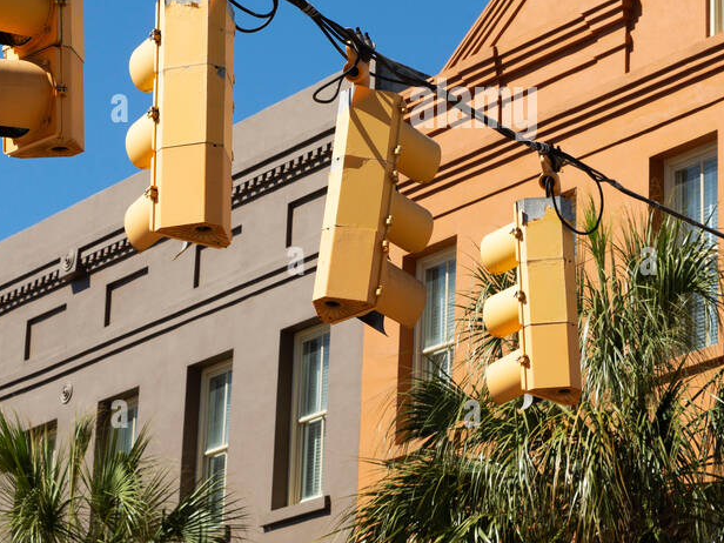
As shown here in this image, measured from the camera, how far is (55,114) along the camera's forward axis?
7.98m

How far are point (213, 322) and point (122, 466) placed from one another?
6.93 m

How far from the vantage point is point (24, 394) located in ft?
103

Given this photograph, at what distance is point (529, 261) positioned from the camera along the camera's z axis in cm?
1046

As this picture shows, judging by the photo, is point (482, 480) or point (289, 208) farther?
point (289, 208)

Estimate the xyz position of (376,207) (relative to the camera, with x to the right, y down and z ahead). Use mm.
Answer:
(69, -301, 9672)

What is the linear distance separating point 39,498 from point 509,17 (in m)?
8.17

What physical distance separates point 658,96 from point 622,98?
1.64 feet

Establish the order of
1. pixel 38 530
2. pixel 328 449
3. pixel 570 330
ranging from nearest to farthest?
pixel 570 330 < pixel 38 530 < pixel 328 449

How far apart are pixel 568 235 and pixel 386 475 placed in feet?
39.9

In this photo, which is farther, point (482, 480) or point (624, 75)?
point (624, 75)

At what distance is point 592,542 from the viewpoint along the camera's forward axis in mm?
15783

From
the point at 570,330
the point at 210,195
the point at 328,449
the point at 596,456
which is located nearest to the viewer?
the point at 210,195

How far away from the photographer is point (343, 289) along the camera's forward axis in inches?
374

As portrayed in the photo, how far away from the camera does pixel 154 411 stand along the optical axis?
28.0 m

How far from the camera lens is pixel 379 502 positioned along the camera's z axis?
17045 mm

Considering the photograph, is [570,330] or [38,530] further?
[38,530]

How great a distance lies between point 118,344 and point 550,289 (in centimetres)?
1935

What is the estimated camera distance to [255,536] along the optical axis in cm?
2532

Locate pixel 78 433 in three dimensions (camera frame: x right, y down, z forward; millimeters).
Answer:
(-2858, 1625, 21018)

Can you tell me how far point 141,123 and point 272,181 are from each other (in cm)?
1808

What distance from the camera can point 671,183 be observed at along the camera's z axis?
71.0 ft

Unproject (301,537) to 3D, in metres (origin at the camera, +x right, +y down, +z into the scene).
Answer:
(-0.71, 3.15, 24.63)
